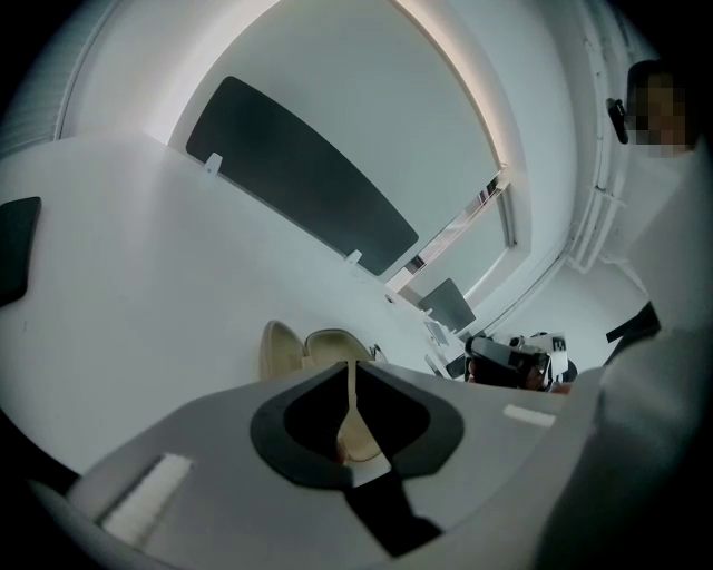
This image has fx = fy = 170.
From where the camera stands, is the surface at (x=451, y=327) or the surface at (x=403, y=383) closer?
The surface at (x=403, y=383), I think.
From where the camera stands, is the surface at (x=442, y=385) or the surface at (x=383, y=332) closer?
The surface at (x=442, y=385), I think.
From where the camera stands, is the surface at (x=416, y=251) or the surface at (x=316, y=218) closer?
The surface at (x=316, y=218), I think.
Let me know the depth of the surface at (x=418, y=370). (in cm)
42.1 cm, roughly.
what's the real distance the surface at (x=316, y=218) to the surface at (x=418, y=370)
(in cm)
I'd say 54.0 cm.
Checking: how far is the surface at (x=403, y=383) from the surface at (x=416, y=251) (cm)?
Roughly 96.5 cm.
